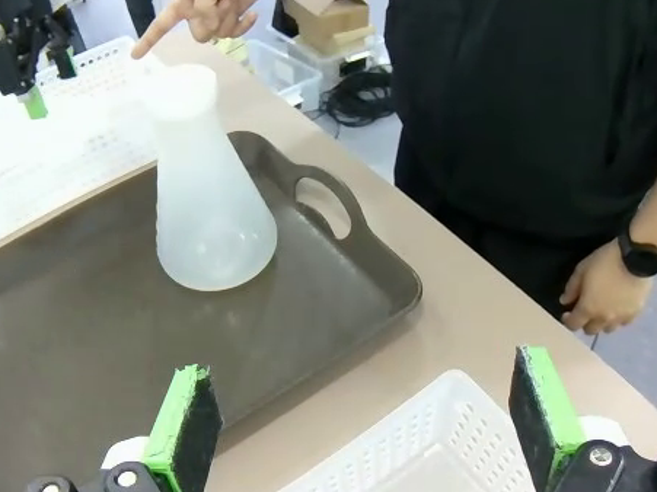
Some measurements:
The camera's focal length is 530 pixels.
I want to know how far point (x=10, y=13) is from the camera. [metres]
Depth: 0.412 m.
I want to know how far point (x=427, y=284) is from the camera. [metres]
Depth: 0.433 m.
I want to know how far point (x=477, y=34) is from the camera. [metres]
Depth: 0.425 m.
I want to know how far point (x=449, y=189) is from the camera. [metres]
Depth: 0.578 m.
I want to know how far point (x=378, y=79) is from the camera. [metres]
Depth: 2.149 m.
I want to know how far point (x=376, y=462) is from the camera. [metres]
Depth: 0.297 m.
